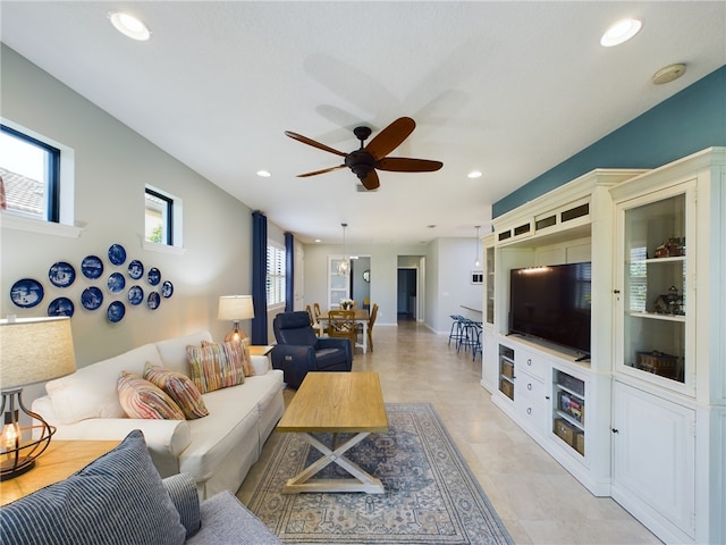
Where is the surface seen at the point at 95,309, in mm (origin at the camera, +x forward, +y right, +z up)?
(2168, -1959, -270)

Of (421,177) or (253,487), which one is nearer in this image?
(253,487)

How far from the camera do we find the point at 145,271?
8.76 ft

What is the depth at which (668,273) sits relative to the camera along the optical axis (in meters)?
1.85

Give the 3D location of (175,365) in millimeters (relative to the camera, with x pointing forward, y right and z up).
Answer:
(2553, -1621, -798)

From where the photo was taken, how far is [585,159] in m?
2.71

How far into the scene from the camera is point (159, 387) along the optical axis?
6.70 ft

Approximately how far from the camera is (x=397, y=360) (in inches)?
219

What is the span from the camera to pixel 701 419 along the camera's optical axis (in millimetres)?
1564

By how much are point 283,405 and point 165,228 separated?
89.6 inches

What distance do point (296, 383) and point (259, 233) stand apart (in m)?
2.66

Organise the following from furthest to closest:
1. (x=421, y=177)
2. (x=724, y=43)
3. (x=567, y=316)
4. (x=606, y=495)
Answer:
(x=421, y=177), (x=567, y=316), (x=606, y=495), (x=724, y=43)

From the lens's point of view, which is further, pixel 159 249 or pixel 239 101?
pixel 159 249

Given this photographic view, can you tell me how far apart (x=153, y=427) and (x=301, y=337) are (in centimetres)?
286

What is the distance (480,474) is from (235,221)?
14.0 ft

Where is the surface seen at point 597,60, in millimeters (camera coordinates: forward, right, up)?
(1638, 1297, 1172)

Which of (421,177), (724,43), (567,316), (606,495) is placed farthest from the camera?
(421,177)

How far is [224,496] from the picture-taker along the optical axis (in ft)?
4.56

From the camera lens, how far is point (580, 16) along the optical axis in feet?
4.48

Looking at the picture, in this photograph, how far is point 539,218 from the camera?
9.45 ft

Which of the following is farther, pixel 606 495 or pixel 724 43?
pixel 606 495

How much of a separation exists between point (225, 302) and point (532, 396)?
3.46 m

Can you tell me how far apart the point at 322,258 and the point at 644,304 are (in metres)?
8.42
